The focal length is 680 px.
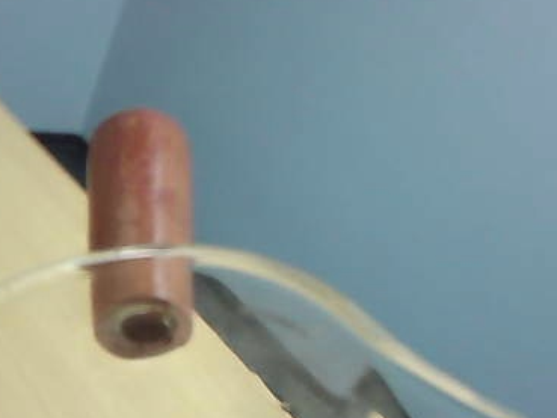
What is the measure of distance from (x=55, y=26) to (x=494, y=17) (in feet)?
5.020

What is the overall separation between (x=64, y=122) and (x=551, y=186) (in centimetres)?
189.6

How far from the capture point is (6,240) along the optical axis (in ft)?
2.075

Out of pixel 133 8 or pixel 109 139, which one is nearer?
pixel 109 139

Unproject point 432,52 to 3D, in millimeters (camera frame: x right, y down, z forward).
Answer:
(369, -375, 1708)

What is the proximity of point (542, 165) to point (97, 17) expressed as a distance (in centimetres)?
168.3

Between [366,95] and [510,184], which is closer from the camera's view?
[510,184]

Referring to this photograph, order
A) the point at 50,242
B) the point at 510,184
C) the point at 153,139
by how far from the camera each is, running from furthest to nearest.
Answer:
the point at 510,184, the point at 50,242, the point at 153,139

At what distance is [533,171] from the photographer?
5.064 feet

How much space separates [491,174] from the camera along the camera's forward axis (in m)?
1.610

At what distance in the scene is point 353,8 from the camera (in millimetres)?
1865

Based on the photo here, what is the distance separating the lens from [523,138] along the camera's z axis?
155.8cm

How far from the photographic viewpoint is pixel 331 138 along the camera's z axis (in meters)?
1.925

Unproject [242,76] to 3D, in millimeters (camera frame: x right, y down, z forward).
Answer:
(-113, -408, 2158)

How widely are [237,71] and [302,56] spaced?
266 mm

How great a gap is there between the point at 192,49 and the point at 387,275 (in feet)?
3.391

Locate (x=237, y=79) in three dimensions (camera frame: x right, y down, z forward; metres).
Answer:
(-0.128, -0.401, 2.169)

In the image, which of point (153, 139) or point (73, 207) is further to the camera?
point (73, 207)

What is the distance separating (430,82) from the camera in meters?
1.712

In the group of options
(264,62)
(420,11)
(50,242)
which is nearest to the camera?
(50,242)

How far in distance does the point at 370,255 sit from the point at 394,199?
0.166 meters

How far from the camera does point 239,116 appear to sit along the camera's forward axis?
7.135ft

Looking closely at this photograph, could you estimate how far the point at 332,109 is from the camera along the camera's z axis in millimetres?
1918
